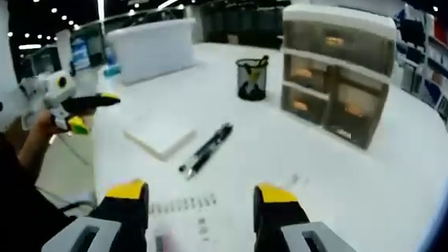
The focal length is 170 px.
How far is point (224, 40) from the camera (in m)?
5.495
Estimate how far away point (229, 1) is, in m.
4.715
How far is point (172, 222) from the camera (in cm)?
15.3
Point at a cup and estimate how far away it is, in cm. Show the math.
Location: (251, 79)
Endpoints: (237, 77), (266, 77)
Size in pixels = 266 − 237 = 29 px
Physical size ≈ 7.4 cm
Depth = focal length × physical size ÷ size in pixels = 170 × 7.4 ÷ 29 = 43.4 cm
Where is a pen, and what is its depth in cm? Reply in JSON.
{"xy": [207, 148], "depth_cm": 27.3}
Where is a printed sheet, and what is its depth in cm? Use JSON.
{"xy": [193, 231], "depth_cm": 14.3}
